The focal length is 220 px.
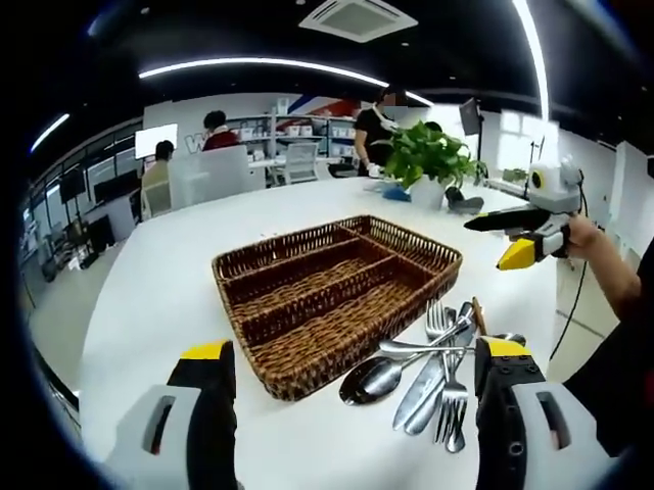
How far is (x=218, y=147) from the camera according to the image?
1.62 meters

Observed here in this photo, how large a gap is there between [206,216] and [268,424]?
72.4cm

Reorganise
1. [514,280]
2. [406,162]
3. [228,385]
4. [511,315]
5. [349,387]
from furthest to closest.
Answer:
[406,162] → [514,280] → [511,315] → [349,387] → [228,385]

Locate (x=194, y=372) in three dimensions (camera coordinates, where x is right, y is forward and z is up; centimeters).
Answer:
(-6.5, 6.4, -5.2)

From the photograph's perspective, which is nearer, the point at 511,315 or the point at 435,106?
the point at 511,315

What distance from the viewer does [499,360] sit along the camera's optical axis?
0.07 m

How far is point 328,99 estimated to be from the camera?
173.66 inches

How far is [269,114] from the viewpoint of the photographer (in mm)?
3912

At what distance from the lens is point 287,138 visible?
4.28 meters

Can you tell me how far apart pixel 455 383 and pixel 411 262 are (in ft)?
0.62

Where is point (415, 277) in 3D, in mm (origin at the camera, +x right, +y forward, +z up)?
(104, 317, -39)

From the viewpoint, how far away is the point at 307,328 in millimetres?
252

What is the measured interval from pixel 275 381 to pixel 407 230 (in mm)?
361

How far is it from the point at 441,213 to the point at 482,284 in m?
0.44

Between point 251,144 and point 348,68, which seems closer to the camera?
point 348,68

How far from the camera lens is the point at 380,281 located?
1.084 ft

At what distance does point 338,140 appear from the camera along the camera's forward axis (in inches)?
190.26
